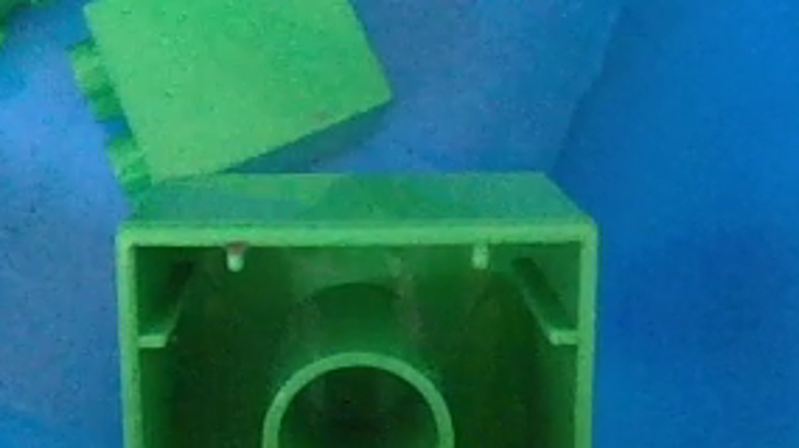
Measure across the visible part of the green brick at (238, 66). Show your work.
Actual size ≈ 4.3 cm
Opposite edges: (103, 117), (358, 22)
Apparent size = √((358 − 103)² + (117 − 22)²) = 272 px
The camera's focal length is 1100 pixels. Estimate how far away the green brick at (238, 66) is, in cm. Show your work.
Depth = focal length × actual size ÷ apparent size = 1100 × 4.3 ÷ 272 = 17.4 cm
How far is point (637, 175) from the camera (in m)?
0.158
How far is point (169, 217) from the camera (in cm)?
7.5
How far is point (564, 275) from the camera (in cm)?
7.6
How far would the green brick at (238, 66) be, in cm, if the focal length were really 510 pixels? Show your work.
Depth = focal length × actual size ÷ apparent size = 510 × 4.3 ÷ 272 = 8.1 cm
